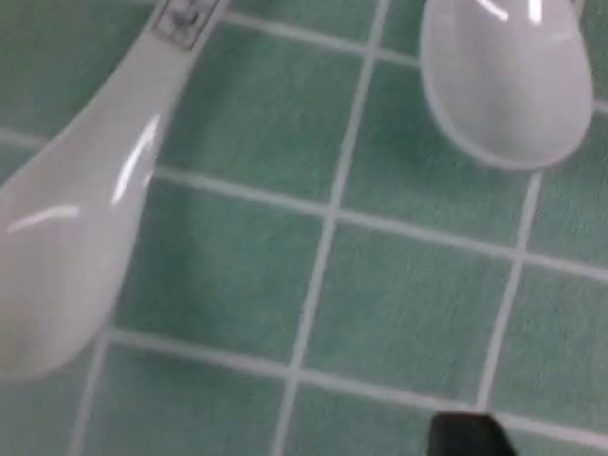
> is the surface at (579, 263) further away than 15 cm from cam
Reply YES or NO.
YES
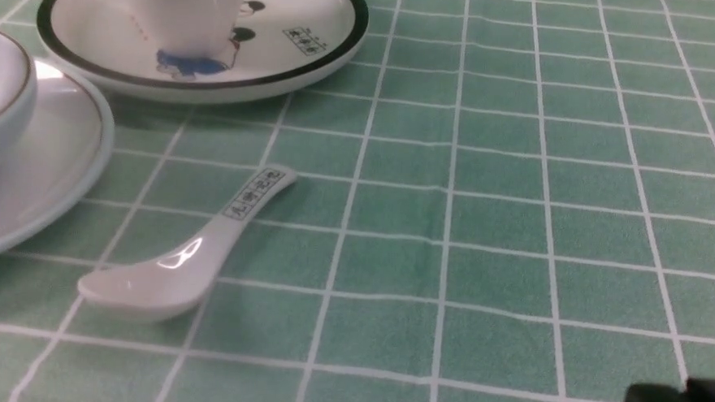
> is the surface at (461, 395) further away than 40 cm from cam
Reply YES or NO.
NO
